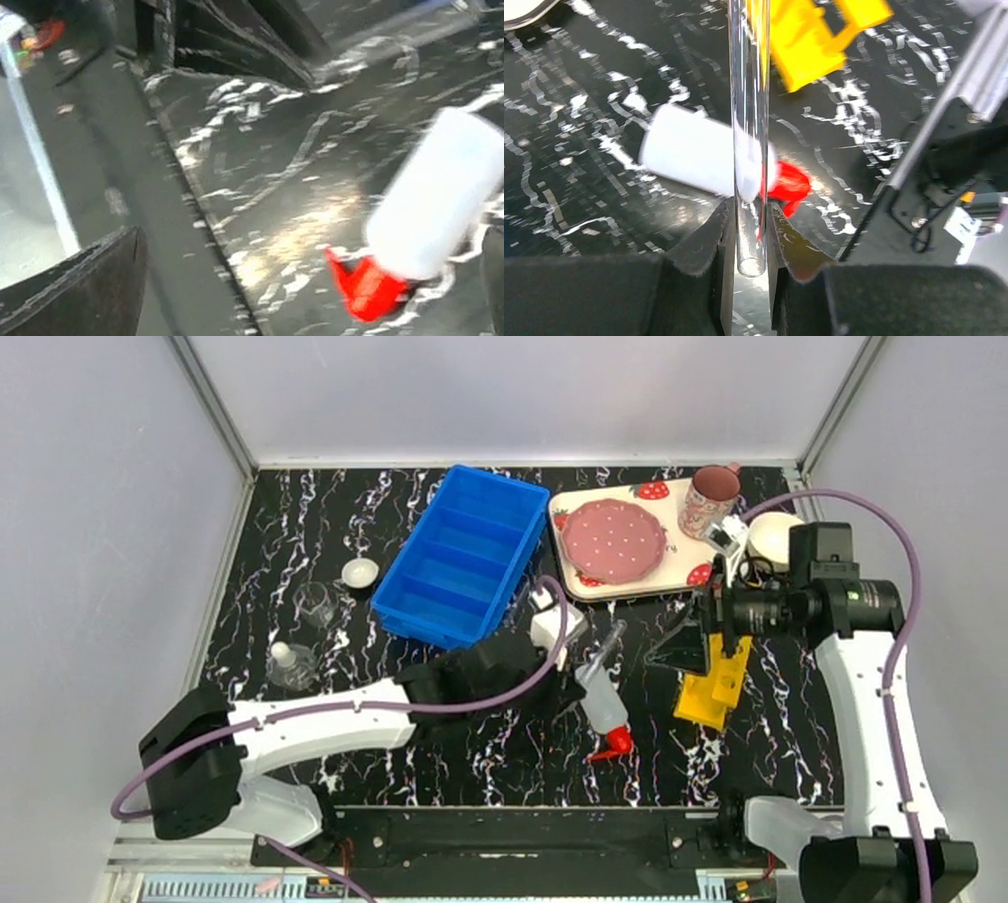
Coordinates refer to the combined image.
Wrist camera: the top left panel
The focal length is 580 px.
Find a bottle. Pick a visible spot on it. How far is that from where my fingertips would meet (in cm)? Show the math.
Where the fingertips would meet: at (313, 240), depth: about 14.9 cm
Bottle: at (439, 192), depth: about 35.9 cm
Forward = object depth - fingertip depth = 35.9 - 14.9 = 21.0 cm
Right of the fingertips: about 7.6 cm
Down from the fingertips: about -0.3 cm
Straight-line distance = sqrt(forward^2 + right^2 + down^2) = sqrt(21.0^2 + 7.6^2 + (-0.3)^2) = 22.3 cm
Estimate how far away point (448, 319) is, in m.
0.39
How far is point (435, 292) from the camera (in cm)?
39.6
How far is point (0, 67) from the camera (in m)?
0.63
